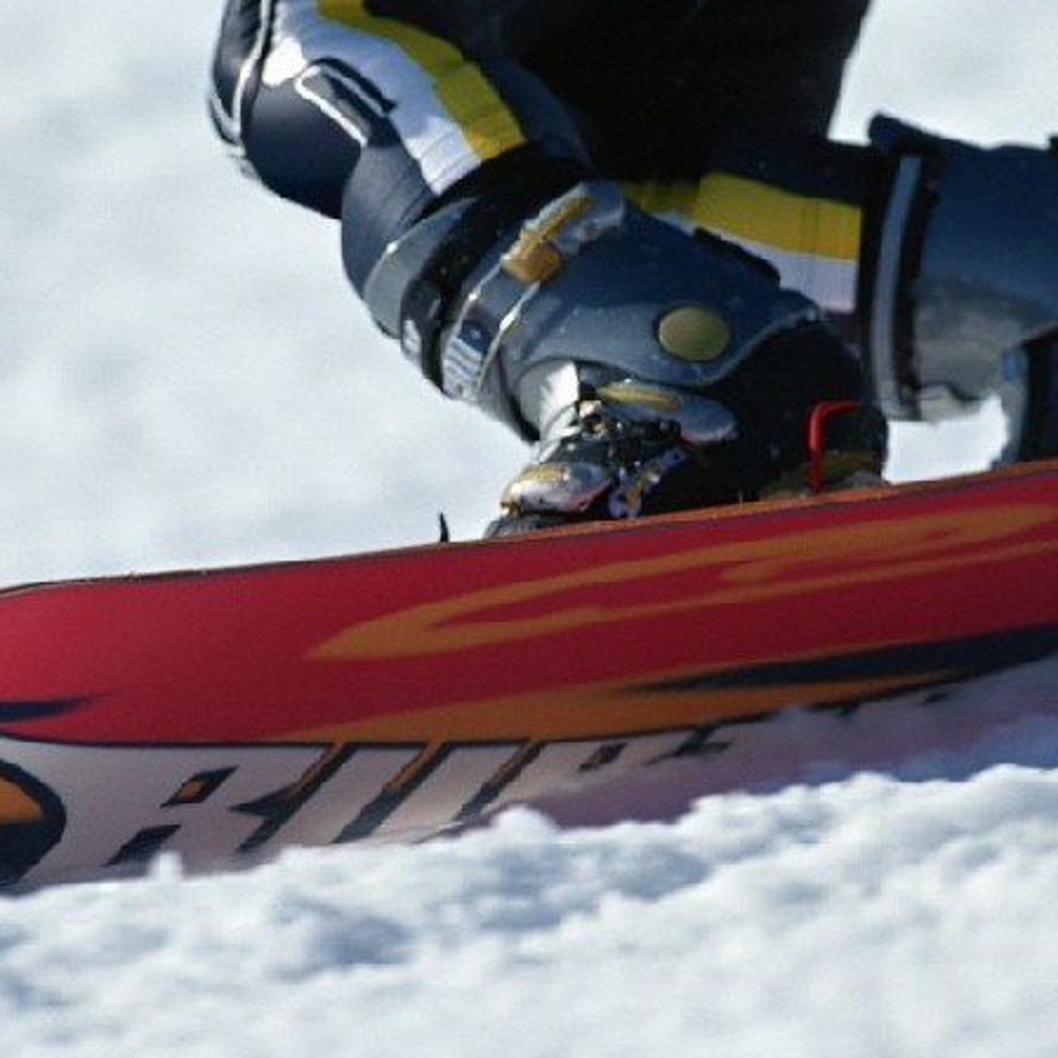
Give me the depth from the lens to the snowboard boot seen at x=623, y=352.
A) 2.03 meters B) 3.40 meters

A

